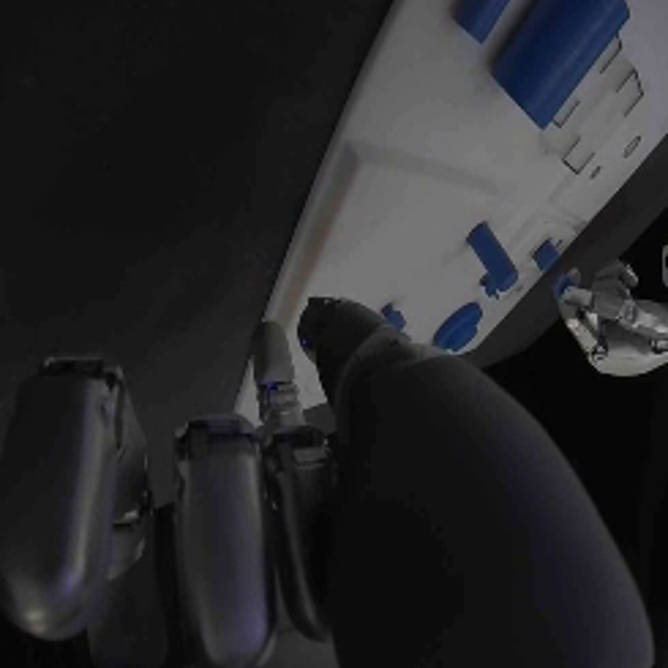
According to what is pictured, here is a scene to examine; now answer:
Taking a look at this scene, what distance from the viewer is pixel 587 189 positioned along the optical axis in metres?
0.278

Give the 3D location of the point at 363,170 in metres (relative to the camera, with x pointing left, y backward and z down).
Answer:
(-0.011, -0.134, -0.049)

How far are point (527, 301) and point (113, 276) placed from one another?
19.75 inches

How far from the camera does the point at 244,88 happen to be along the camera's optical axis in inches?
4.07

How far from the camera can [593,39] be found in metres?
0.104

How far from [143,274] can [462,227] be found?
0.171m

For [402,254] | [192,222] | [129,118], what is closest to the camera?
[129,118]

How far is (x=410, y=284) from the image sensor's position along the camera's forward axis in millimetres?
229

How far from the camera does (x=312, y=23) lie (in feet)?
0.322

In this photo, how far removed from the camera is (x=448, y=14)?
0.109 m

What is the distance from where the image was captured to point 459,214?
0.197 meters

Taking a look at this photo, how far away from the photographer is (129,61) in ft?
0.261

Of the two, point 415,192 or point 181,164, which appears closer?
point 181,164

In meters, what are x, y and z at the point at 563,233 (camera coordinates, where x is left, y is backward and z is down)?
(-0.231, -0.331, -0.090)

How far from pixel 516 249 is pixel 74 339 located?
316 mm

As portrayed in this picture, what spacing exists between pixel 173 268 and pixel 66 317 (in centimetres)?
4.3

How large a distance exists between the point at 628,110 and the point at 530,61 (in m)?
0.125

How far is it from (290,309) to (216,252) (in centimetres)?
4.6

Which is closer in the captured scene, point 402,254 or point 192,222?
point 192,222

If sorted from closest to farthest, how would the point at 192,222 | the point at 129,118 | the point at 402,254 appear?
the point at 129,118
the point at 192,222
the point at 402,254

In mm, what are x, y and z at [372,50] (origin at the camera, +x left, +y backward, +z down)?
(-11, -113, -78)

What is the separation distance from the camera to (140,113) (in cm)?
9.1
